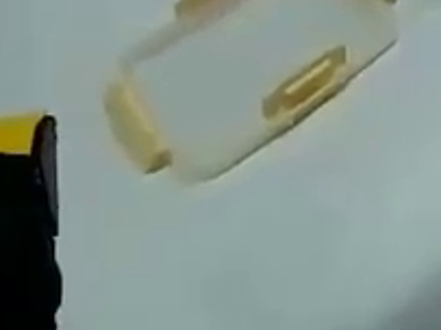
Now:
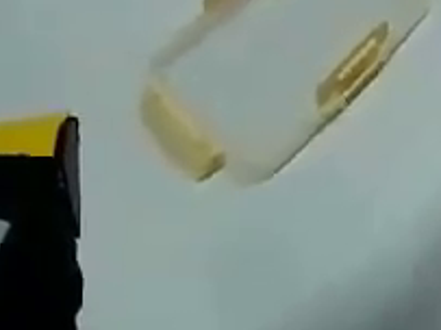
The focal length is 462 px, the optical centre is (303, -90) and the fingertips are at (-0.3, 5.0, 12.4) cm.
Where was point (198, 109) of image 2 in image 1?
[154, 106]
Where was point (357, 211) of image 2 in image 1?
[301, 226]
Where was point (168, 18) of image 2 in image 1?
[145, 19]
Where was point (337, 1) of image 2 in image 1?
[307, 22]
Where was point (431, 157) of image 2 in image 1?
[376, 180]
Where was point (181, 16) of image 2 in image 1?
[157, 19]
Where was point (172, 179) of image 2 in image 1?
[124, 169]
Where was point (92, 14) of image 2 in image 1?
[77, 9]
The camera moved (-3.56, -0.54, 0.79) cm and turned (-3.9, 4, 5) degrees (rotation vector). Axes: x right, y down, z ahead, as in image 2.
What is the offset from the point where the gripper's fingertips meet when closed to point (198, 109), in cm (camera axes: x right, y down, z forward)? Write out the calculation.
Same point in image 1: (154, 106)
Lens distortion: significant, but it mostly cancels in the depth
With the camera's turn undone = (154, 106) rotated by (3.9, -4, -5) degrees = (139, 87)
Disparity in x = 139 − 198 = -59 px
Pixels from centre = 139 − 303 = -164 px
Depth = (focal length × move right − pixels from centre × move ahead) ÷ disparity = (462 × (-3.56) − (-164) × 0.79) ÷ (-59) = (-1644.72 − (-129.56)) ÷ (-59) = -1515.16 ÷ (-59) = 25.7 cm
Right of the camera ≈ -6.3 cm
Down from the camera ≈ 12.1 cm
From the fingertips = (right, down, depth) − fingertips = (-6.3, 12.1, 25.7) − (-0.3, 5.0, 12.4) = (-6.0, 7.1, 13.3) cm
Between the fingers? no
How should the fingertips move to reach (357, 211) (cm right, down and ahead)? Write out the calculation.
Same point in image 1: (301, 226)
Lens distortion: too large to triangulate
Depth by eye ≈ 20.0 cm
Right of the camera ≈ 2.8 cm
Down from the camera ≈ 15.6 cm
From the fingertips = (right, down, depth) − fingertips = (2.8, 15.6, 20.0) − (-0.3, 5.0, 12.4) = (3.1, 10.6, 7.6) cm
Between the fingers? no
